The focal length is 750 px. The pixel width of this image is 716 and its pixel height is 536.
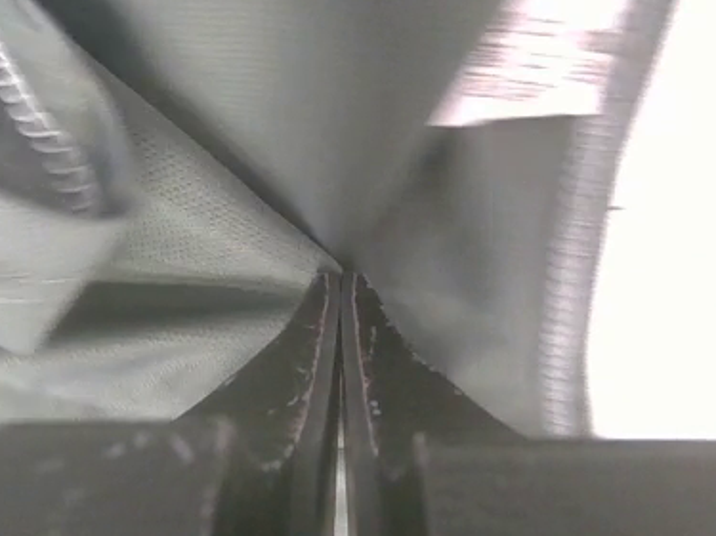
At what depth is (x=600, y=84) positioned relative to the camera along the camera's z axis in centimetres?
12.1

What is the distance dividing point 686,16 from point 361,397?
0.086m

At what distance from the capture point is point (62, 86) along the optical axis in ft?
0.447

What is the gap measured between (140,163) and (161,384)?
0.060 m

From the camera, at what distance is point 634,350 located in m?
0.167

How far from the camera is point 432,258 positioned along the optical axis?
5.84 inches

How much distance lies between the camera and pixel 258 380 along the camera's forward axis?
0.093 meters

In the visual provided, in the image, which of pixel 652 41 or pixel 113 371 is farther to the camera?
pixel 113 371

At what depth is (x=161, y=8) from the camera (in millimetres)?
128

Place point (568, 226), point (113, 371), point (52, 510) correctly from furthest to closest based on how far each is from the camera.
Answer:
point (113, 371), point (568, 226), point (52, 510)

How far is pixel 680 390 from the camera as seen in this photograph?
173 millimetres

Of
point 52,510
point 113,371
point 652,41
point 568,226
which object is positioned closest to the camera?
point 52,510

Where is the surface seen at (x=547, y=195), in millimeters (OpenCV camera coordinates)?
(35, -14, 135)

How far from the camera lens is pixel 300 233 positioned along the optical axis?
14.9cm

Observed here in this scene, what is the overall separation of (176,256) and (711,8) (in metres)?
0.111

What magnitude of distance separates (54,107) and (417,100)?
0.231ft

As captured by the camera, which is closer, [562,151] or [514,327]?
[562,151]

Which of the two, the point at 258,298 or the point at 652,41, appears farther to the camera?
the point at 258,298

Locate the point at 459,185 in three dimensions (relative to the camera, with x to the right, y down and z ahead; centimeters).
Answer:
(1.9, -1.6, 13.7)

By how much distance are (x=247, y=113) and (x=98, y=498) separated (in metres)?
0.111

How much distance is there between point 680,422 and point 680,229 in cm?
5.3

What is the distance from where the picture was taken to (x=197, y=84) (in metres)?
0.134

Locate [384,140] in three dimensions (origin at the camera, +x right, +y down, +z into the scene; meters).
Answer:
(0.005, -0.024, 0.133)
